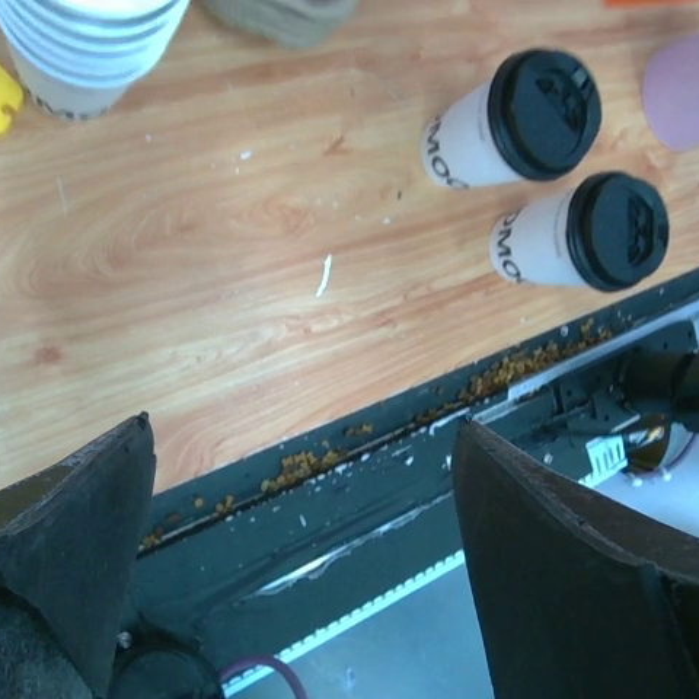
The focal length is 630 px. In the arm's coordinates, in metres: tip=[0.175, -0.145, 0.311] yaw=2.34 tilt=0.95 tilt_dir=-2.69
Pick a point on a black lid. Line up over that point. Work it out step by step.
Black lid: pixel (543, 88)
Going straight down, the gripper lands at: (123, 375)
Offset right in the image ≈ 0.256 m
Offset up in the image ≈ 0.197 m
Image right, in the arm's axes = (cos(yaw), sin(yaw)) = (cos(2.34), sin(2.34)) = (-0.696, 0.718)
Image up, in the arm's axes = (-sin(yaw), cos(yaw)) = (-0.718, -0.696)
Move = offset right · image right + offset up · image up = 0.256 · (-0.696, 0.718) + 0.197 · (-0.718, -0.696) = (-0.320, 0.047) m
Target = tip + move = (0.175, -0.145) + (-0.320, 0.047) = (-0.145, -0.098) m
Distance to move = √((-0.320)² + 0.047²) = 0.323 m
Lined up already (within 0.02 m)? 0.323 ≥ 0.02, so no
